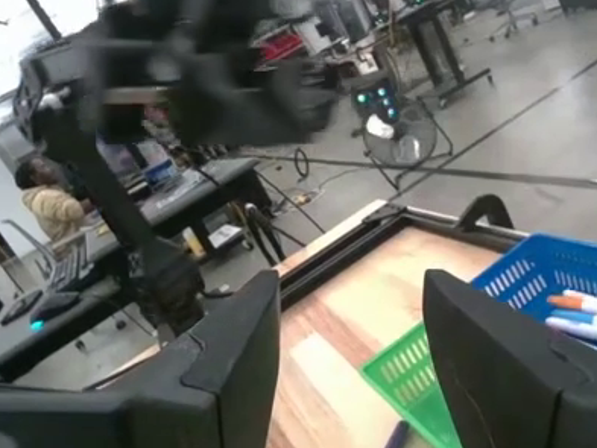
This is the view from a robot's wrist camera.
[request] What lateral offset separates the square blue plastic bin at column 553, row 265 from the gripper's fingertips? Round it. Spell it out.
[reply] Twenty-three centimetres right.
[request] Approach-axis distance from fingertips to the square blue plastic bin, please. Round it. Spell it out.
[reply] Thirty-three centimetres.
